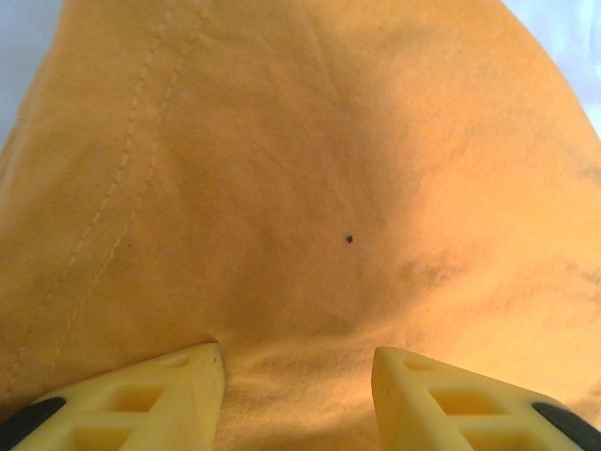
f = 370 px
Query: Relative to my fingertips, how far to the side is the cloth @ (201,147) (mm)?
Result: 22 millimeters to the left
Query: Quick check: fingertips to the cloth @ (201,147), along the approach axis, how far (mm)?
Result: 14 millimeters
Query: Looking through the gripper camera, what's the vertical distance between the gripper's aim line and the cloth @ (201,147) (mm)?
Result: 51 millimeters up
